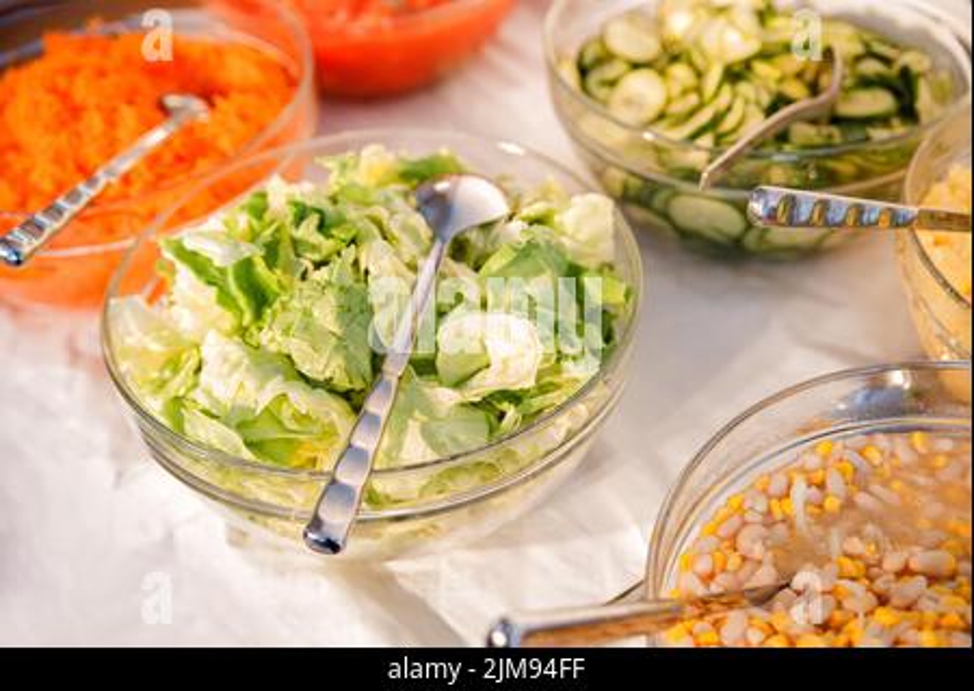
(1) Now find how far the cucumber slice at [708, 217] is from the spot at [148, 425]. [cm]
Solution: 32.5 cm
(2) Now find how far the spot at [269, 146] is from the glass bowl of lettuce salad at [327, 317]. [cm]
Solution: 19.5 cm
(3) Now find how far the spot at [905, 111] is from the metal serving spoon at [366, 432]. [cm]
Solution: 39.1 cm
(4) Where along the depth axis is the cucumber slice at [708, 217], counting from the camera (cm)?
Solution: 92.1 cm
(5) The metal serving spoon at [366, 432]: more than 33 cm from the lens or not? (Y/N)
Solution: Y
